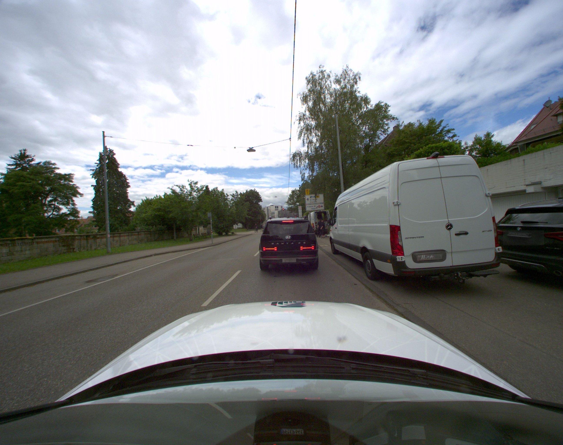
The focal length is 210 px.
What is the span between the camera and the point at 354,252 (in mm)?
6467

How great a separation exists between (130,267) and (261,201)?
5177cm

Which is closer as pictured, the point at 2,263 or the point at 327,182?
the point at 2,263

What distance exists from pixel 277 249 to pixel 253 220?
56.1 m

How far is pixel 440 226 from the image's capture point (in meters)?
3.88

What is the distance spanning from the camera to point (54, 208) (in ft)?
131

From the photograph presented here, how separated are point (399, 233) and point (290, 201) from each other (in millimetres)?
58851

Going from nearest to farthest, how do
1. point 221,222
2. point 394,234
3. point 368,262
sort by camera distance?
point 394,234
point 368,262
point 221,222

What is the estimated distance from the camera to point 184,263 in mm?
9467

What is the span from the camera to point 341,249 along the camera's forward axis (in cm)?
823

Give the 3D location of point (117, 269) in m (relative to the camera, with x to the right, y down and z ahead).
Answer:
(-7.38, 2.08, 9.25)

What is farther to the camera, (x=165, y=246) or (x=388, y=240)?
(x=165, y=246)

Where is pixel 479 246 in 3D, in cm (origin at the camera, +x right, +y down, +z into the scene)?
(358, 45, 388)

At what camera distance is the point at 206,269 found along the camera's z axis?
7.32 meters

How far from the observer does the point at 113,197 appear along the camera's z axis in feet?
145

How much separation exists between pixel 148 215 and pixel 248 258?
63.3 ft

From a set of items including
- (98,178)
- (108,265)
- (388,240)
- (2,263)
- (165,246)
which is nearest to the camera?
(388,240)

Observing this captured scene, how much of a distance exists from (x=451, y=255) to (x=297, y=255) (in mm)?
3470

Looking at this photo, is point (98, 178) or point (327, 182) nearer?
point (327, 182)

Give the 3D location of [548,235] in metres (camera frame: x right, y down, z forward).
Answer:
(4.77, 0.26, 3.82)

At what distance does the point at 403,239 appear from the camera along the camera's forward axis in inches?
156

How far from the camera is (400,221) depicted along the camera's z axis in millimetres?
3972

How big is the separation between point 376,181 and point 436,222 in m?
1.43
